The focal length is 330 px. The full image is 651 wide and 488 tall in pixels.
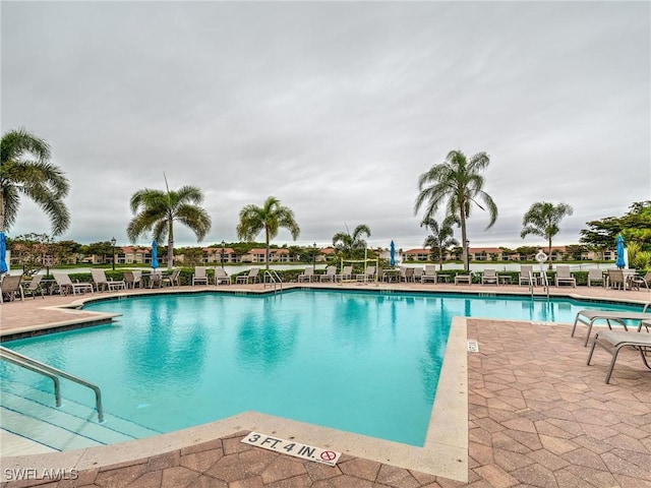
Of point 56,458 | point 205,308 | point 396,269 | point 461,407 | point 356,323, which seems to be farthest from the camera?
point 396,269

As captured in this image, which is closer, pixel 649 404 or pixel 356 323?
pixel 649 404

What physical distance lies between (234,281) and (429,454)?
16.8m

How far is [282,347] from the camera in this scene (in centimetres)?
662

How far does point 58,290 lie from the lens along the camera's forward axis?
1367cm

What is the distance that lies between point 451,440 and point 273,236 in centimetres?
1851

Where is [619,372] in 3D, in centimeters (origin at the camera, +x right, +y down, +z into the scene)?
(342, 150, 384)

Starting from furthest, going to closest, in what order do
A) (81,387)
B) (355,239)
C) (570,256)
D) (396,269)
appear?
(570,256)
(355,239)
(396,269)
(81,387)

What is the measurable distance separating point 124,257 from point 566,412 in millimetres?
50427

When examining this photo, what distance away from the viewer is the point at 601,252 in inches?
1210

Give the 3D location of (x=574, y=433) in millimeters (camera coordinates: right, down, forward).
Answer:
(1882, 1436, 2500)

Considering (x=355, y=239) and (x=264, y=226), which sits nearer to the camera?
(x=264, y=226)

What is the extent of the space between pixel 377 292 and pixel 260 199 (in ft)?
31.2

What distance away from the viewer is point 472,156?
1762 cm

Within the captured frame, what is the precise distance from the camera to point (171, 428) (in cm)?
354

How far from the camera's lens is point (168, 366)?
5516mm

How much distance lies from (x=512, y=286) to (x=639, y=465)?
14750mm

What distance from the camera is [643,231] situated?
20.9m

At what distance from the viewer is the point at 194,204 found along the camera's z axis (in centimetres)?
1884

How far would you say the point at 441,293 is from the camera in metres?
13.9

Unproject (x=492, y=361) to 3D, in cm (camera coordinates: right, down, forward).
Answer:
(218, 153, 431)

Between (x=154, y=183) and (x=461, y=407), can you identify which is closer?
(x=461, y=407)

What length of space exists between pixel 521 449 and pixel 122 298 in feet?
47.7
